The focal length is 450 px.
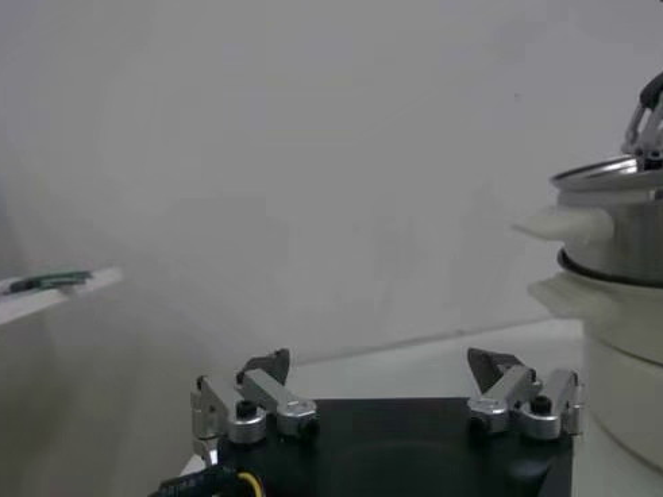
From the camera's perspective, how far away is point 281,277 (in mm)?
674

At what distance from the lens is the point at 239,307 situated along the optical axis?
2.260 ft

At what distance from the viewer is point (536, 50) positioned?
1.909 feet

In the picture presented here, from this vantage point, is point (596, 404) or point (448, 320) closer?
point (596, 404)

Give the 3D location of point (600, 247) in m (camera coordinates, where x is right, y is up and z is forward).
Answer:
(0.188, 0.000, 0.298)

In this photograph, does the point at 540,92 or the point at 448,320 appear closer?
the point at 540,92

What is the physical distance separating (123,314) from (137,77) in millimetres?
355

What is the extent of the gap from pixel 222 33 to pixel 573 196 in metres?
0.522

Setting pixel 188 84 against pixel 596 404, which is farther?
pixel 188 84

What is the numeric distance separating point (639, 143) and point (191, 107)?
21.86 inches

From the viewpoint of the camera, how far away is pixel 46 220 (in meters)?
0.699

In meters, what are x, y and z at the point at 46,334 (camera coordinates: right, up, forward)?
(-0.454, -0.137, 0.728)

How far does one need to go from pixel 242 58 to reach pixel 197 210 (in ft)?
0.737

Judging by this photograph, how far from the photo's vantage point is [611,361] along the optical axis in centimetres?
31.7

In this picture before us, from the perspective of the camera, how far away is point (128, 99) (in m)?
0.654

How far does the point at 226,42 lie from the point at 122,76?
0.159 meters

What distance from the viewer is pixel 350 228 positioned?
0.651 metres

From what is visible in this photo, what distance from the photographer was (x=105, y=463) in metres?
0.756

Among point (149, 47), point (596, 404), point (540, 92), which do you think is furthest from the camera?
point (149, 47)

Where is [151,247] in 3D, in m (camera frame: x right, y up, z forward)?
(-0.271, 0.001, 0.688)

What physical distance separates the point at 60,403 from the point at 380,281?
1.850 ft

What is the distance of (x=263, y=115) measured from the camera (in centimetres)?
63.7

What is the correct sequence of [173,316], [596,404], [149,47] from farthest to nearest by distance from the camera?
[173,316]
[149,47]
[596,404]
